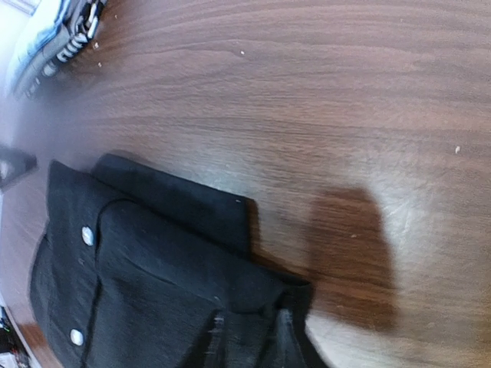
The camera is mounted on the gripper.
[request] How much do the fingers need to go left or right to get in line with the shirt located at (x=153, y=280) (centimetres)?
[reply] Left 5.4 cm.
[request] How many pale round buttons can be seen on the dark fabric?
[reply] Two pale round buttons can be seen.
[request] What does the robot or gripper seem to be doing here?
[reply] It seems to be handling a dark piece of clothing, perhaps to fold or straighten it.
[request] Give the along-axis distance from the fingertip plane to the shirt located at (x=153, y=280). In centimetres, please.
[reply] 3.4 cm.
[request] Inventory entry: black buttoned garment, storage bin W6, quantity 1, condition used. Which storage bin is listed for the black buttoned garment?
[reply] The listed storage bin is W6.
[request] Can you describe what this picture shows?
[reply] A black garment with pale buttons lies bunched on a brown wood-grain surface, with dark gripper tips at the bottom edge and part of a blue, white and black item in the top left corner.
